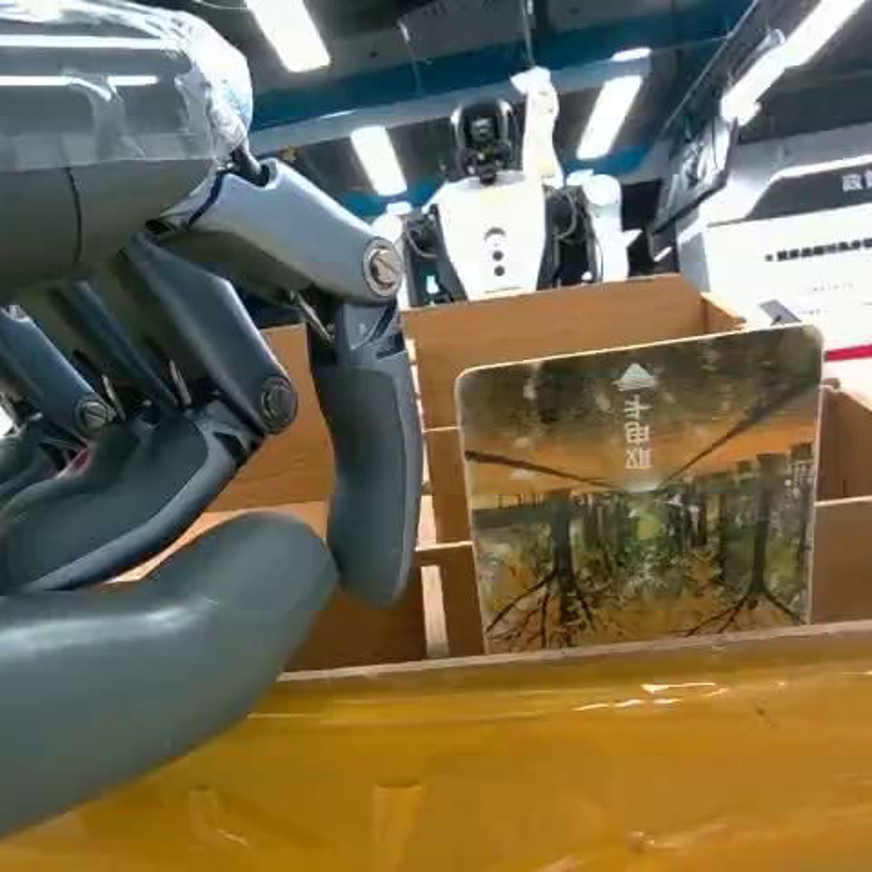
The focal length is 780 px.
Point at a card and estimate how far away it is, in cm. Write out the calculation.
Pixel: (636, 493)
Edge pixels: (468, 509), (815, 472)
Size in the image = √((815 - 468)² + (509 - 472)²) = 349 px
True size ≈ 4.2 cm
Depth = focal length × true size / size in the image = 780 × 4.2 / 349 = 9.4 cm
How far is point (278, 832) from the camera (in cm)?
9.8
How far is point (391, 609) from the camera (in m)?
0.119
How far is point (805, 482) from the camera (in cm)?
9.4
